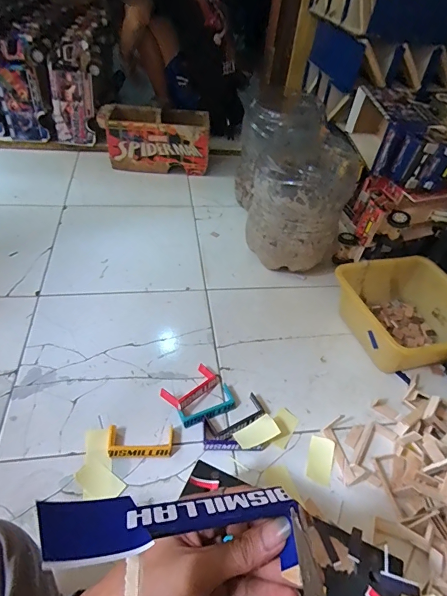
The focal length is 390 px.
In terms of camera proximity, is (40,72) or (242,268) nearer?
(242,268)

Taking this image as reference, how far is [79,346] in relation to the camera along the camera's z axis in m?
0.819

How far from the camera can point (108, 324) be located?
865mm

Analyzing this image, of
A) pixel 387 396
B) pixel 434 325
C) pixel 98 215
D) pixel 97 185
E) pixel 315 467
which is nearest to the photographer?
pixel 315 467

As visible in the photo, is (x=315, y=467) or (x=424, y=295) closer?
(x=315, y=467)

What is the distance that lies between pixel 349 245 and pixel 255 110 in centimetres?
44.0

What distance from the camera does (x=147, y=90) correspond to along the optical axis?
1.749 meters

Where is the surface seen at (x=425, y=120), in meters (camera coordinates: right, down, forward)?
(0.462, -0.405, 0.883)

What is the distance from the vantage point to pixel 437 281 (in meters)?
0.913

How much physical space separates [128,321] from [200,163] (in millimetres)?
695

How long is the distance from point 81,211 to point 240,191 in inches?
19.03

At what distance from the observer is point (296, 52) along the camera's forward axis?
1281 mm

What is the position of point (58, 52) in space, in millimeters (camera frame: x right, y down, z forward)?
(-500, -744, 1170)

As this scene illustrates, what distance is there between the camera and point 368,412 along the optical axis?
0.748 m

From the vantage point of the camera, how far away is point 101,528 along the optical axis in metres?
0.192

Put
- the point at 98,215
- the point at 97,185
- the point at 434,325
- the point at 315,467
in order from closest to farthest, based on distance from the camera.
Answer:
the point at 315,467 → the point at 434,325 → the point at 98,215 → the point at 97,185

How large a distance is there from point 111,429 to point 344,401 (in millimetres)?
446

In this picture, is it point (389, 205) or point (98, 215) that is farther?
point (98, 215)

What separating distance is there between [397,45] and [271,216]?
585 mm

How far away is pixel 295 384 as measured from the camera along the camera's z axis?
0.785 meters

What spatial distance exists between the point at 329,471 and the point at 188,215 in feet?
2.645

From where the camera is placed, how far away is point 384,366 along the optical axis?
0.795 m

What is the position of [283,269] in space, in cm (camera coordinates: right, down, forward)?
(16.0, -7.5, 103.0)
